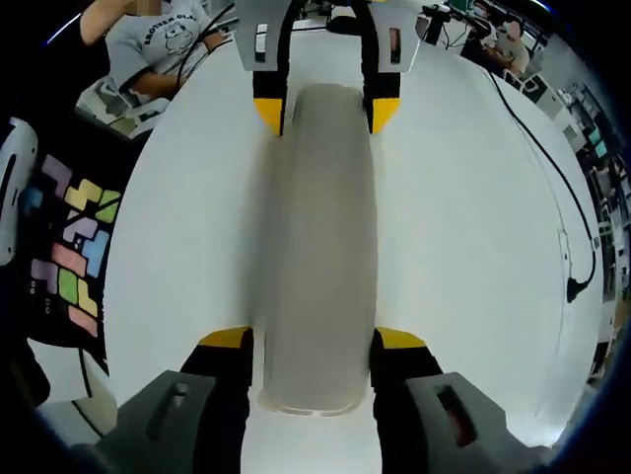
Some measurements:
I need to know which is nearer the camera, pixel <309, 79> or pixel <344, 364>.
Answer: For pixel <309, 79> versus pixel <344, 364>, closer to the camera is pixel <344, 364>.
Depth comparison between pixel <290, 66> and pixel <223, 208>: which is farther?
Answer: Of pixel <290, 66> and pixel <223, 208>, the camera is farther from pixel <290, 66>.
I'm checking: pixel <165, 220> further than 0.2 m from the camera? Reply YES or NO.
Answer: NO.
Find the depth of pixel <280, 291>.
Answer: Measured from the camera, pixel <280, 291> is 0.098 m away.
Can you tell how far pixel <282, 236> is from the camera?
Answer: The distance from the camera to pixel <282, 236> is 0.110 m.
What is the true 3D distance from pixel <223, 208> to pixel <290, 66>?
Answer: The vector from pixel <223, 208> to pixel <290, 66> has a length of 0.207 m.
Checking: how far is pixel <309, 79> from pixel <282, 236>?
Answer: As the crow flies, pixel <309, 79> to pixel <282, 236> is 0.195 m.
